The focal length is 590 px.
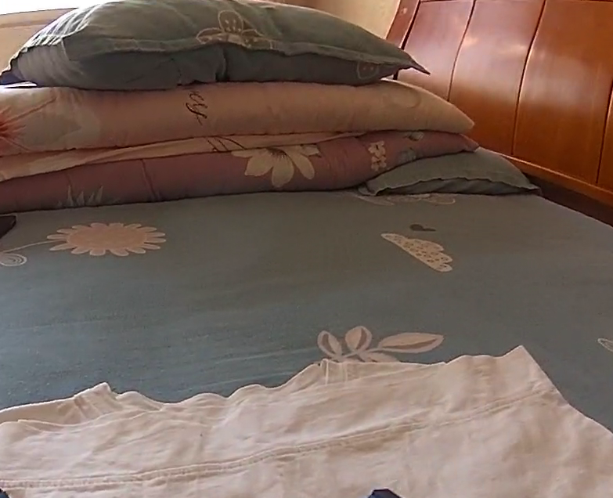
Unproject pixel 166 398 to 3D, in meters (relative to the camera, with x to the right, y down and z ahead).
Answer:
(-0.097, 0.103, 0.387)

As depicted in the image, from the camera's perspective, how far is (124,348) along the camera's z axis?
1.470 feet

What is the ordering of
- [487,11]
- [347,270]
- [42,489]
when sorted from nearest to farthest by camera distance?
1. [42,489]
2. [347,270]
3. [487,11]

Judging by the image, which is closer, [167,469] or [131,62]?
[167,469]

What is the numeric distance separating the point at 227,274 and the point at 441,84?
1.123 metres

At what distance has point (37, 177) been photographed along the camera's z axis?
0.820 m

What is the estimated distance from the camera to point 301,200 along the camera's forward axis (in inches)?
37.80

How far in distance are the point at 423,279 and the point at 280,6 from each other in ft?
2.083

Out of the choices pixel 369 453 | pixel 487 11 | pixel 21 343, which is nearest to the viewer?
pixel 369 453

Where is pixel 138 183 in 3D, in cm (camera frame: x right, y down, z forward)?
(-26.0, -10.8, 89.6)

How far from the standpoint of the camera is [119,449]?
32.3 cm

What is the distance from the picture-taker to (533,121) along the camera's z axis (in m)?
1.220

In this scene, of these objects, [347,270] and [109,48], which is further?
[109,48]

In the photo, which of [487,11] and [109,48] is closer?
[109,48]

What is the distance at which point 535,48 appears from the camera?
1.225 meters

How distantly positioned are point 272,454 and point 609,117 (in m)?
1.017

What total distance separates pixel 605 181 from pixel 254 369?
909 millimetres

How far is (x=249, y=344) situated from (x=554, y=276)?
44.9 cm

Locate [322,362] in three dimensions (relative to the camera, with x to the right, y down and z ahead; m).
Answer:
(0.014, 0.087, 0.451)

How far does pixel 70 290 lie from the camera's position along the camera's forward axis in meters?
0.547

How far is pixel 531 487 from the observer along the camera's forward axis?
31.8cm

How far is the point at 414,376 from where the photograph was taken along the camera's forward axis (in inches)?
17.40

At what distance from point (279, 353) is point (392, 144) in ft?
2.394
